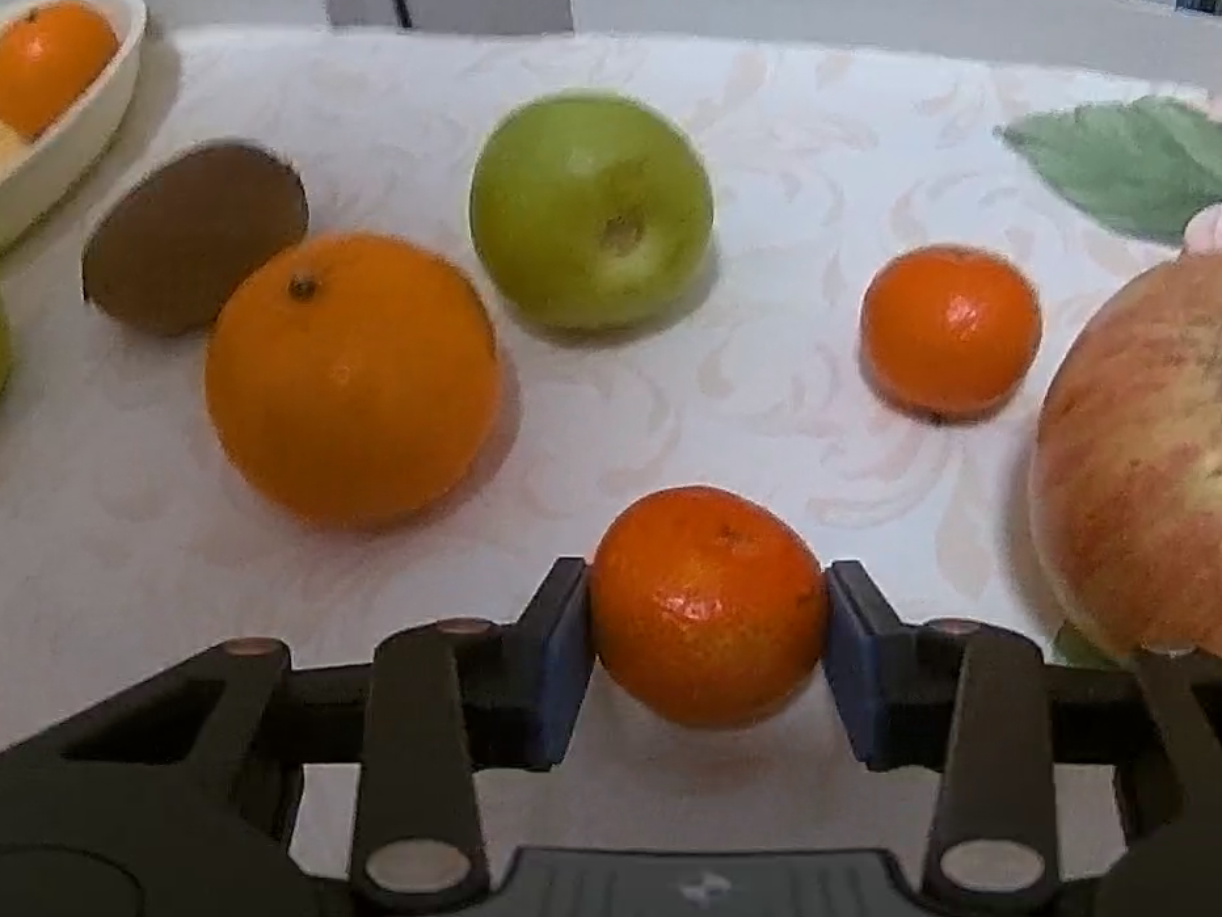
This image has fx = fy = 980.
Prompt: Approaching the brown kiwi to sweep it apart from the green fruit at (590,198): come at it from the left or right, in camera terms?
Response: Right

Prompt: Suppose a caption reads 'the green fruit at (590,198) appears on the right side of the brown kiwi'. Is the caption correct?
Response: Yes

